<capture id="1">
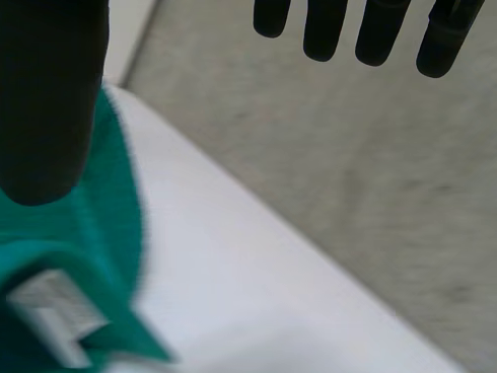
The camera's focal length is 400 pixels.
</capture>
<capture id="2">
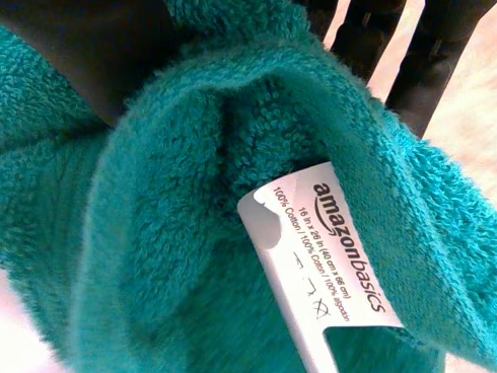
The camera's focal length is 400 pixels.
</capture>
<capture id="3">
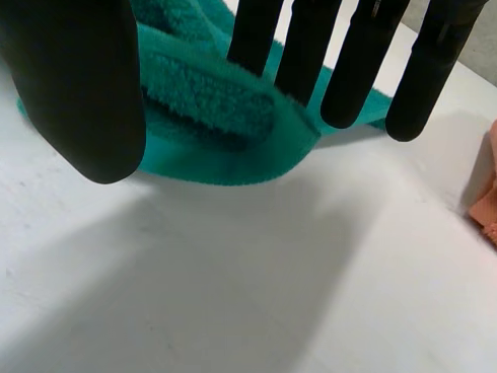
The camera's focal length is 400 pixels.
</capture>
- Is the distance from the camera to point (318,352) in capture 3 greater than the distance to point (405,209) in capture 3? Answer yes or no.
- No
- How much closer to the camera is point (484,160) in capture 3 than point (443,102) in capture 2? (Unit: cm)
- 21.6cm
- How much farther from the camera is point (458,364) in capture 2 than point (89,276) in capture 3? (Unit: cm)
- 43.8cm
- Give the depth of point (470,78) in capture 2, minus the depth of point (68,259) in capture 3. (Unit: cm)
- 38.6cm
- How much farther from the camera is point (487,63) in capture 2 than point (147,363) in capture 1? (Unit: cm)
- 23.9cm
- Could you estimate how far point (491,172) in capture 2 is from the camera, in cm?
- 51.8cm
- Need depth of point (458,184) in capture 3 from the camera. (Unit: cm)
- 27.5cm
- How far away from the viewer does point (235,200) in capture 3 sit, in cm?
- 17.8cm
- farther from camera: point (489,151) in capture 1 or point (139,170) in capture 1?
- Point (139,170) in capture 1
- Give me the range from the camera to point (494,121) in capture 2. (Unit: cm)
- 50.9cm
